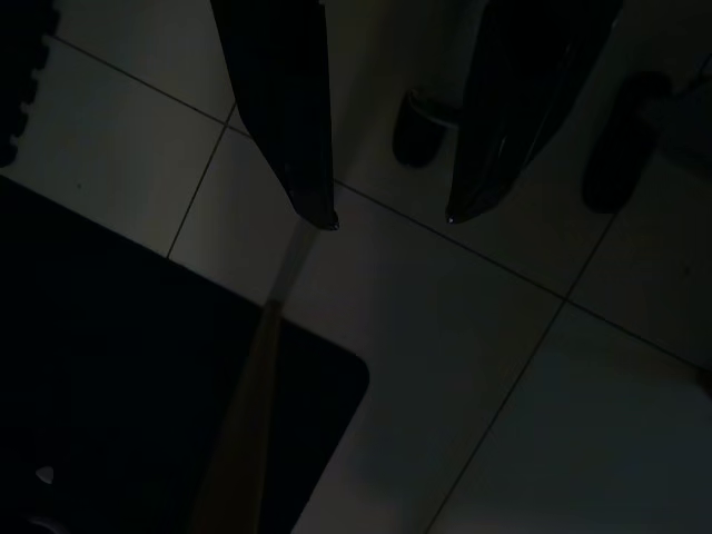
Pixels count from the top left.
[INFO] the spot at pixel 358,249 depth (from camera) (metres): 0.693
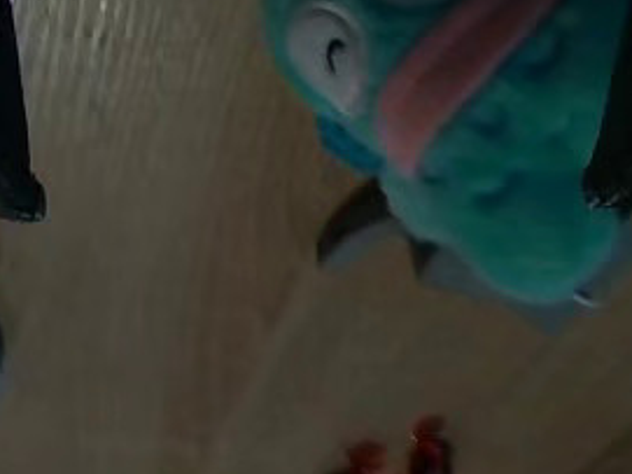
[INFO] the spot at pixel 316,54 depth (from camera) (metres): 0.184
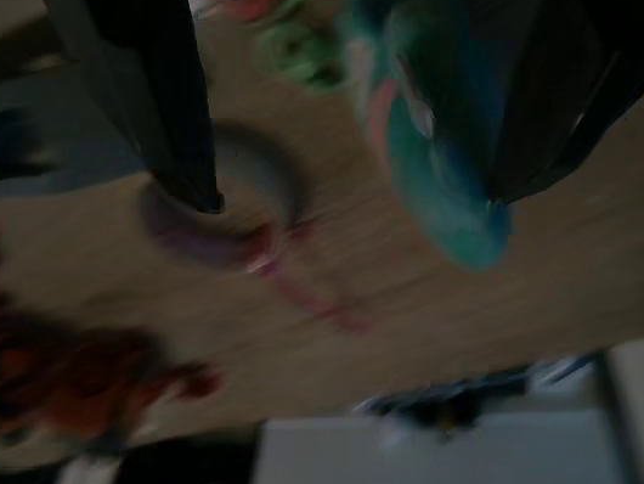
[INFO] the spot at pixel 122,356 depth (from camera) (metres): 0.417
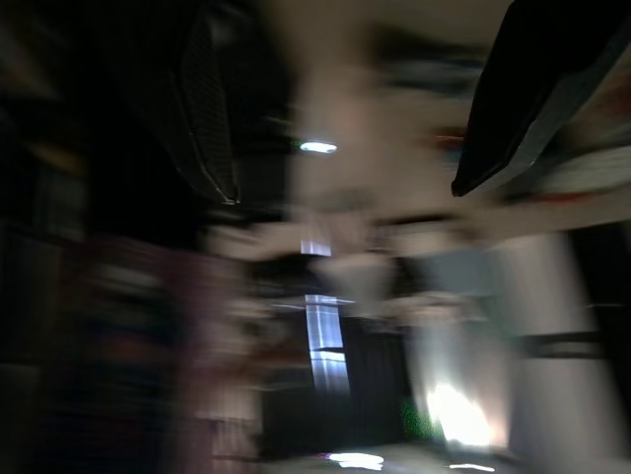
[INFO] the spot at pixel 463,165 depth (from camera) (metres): 0.098
